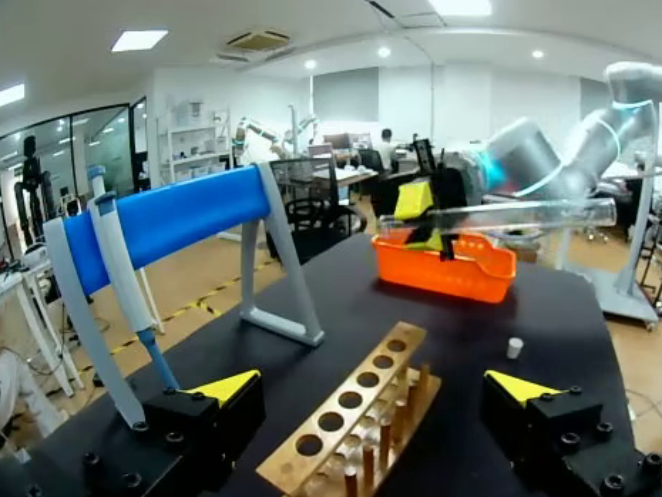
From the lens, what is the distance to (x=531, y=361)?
1.171ft

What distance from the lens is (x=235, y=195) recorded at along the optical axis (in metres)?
0.351

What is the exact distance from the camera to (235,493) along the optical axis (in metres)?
0.219

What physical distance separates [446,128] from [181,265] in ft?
14.623

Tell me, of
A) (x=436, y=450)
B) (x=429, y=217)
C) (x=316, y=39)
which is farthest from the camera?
(x=316, y=39)

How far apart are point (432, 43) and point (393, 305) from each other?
4370 millimetres

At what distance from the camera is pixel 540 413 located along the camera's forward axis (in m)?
0.054

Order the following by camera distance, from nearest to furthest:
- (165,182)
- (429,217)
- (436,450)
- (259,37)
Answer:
(429,217) < (436,450) < (259,37) < (165,182)

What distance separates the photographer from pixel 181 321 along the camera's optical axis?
1.879 m

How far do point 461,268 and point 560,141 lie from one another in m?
4.889

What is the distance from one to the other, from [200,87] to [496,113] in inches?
190.12

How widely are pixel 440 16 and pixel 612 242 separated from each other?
3.712 m

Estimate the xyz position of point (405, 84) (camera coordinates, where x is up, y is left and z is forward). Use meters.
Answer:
(2.983, -1.238, 4.778)

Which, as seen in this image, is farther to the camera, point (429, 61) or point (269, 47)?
point (429, 61)

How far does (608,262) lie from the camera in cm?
224.1

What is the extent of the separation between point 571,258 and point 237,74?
5669 mm

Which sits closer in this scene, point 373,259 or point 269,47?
point 373,259

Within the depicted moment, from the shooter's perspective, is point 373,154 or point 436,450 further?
point 373,154

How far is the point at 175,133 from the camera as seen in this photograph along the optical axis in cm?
395.5

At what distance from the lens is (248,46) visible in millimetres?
3568

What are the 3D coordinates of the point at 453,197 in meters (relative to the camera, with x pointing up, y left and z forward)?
(0.056, -0.128, 0.298)

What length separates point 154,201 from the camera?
0.874ft

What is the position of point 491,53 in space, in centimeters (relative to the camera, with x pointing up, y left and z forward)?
(297.5, -224.7, 333.7)
